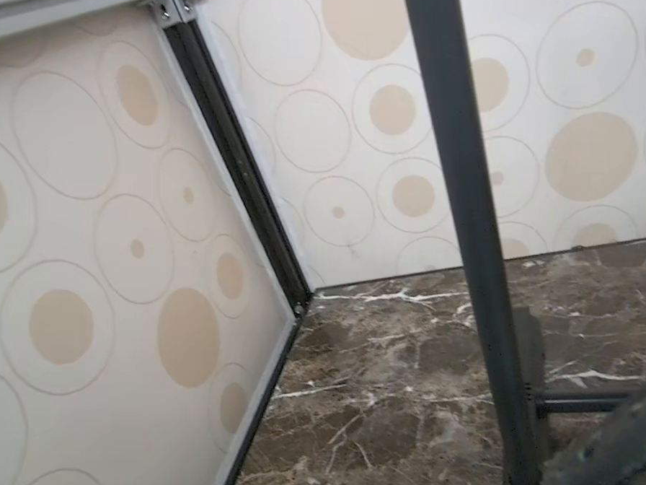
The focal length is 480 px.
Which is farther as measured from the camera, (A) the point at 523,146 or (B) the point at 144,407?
(A) the point at 523,146

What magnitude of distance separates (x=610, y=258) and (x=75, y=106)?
23.35 inches

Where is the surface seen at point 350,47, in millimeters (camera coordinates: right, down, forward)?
(36, -212, 589)

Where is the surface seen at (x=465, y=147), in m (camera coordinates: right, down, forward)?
(0.066, -0.040, 0.221)

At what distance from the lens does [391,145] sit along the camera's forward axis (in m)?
0.634

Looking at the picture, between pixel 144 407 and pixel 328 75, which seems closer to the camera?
pixel 144 407

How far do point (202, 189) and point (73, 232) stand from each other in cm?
20.0

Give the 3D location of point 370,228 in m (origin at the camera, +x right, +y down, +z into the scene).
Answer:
(0.072, -0.017, 0.702)

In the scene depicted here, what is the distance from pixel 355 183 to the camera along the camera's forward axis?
67.5cm

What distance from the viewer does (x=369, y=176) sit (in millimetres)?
663

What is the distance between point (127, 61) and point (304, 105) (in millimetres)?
204

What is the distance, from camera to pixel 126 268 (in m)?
0.492

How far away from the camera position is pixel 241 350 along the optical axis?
2.115 feet

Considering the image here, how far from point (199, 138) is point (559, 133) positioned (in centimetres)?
44.5

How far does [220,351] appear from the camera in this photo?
0.600 m

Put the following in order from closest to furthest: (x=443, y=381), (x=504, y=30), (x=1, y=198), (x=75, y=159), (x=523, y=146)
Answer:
1. (x=1, y=198)
2. (x=75, y=159)
3. (x=443, y=381)
4. (x=504, y=30)
5. (x=523, y=146)

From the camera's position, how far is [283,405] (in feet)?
1.811

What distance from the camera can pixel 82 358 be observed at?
42.8 cm

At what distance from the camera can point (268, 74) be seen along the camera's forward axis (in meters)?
0.631

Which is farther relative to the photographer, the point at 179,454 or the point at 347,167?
the point at 347,167

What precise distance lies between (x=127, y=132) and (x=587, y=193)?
1.776ft

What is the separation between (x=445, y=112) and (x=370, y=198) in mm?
463

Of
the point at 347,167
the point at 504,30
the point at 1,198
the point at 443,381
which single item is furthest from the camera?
the point at 347,167
